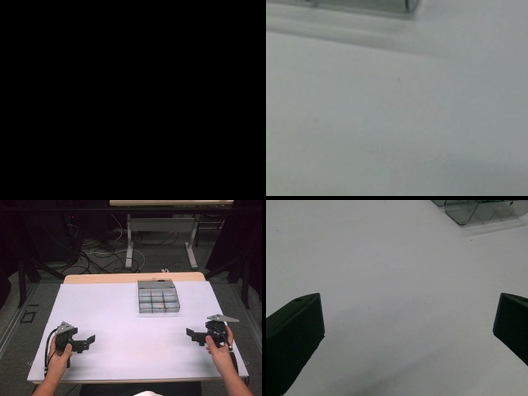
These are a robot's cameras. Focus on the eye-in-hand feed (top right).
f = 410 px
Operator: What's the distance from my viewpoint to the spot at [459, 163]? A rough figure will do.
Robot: approx. 18 cm
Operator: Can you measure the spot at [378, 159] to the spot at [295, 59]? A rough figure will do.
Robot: approx. 8 cm
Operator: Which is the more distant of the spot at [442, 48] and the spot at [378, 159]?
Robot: the spot at [442, 48]
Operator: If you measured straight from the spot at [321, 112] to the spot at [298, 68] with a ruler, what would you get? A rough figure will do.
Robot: approx. 3 cm
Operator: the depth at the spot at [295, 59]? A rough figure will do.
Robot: approx. 22 cm
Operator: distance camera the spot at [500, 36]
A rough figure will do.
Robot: approx. 22 cm
